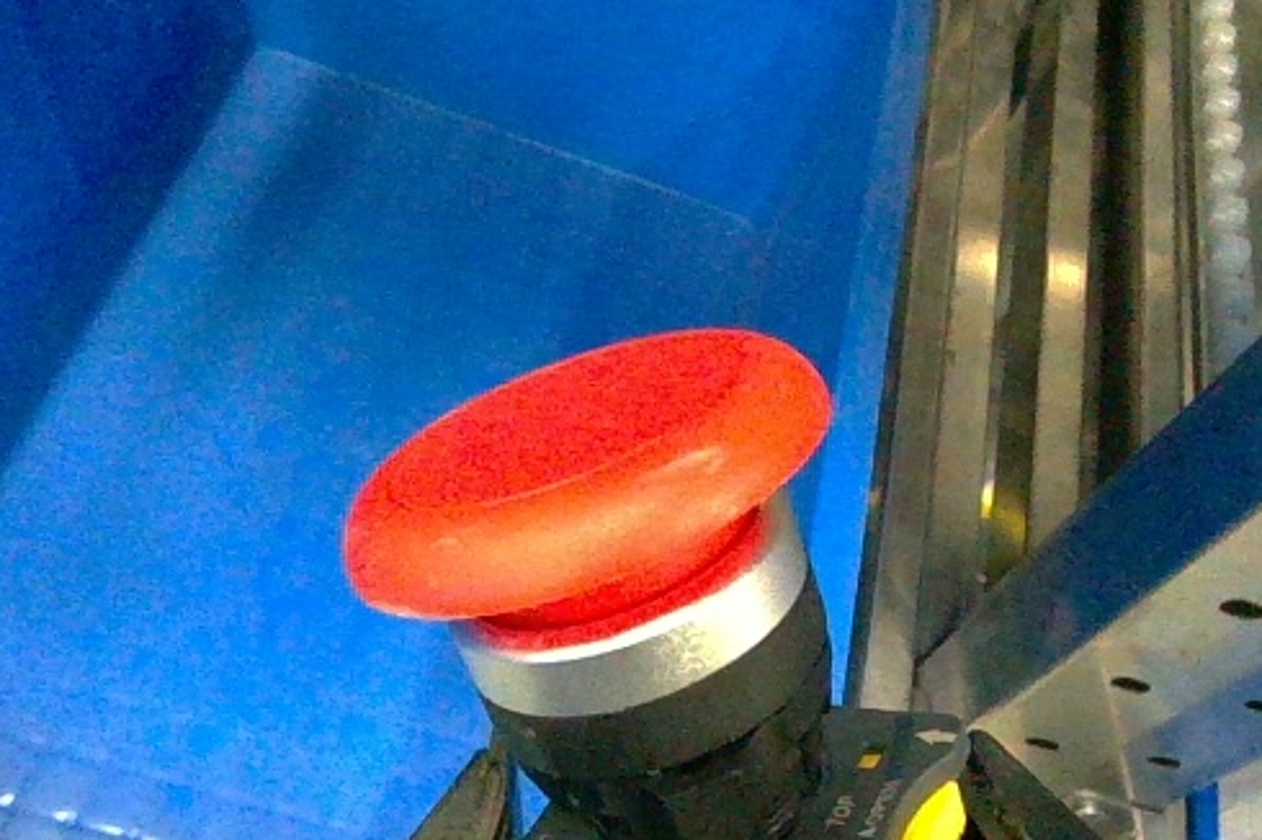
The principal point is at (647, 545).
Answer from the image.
What is the position of the red mushroom-cap push-button expressed in the camera frame? Axes: x right, y down, z forward. Answer in centimetres.
(-0.4, -0.5, 6.8)
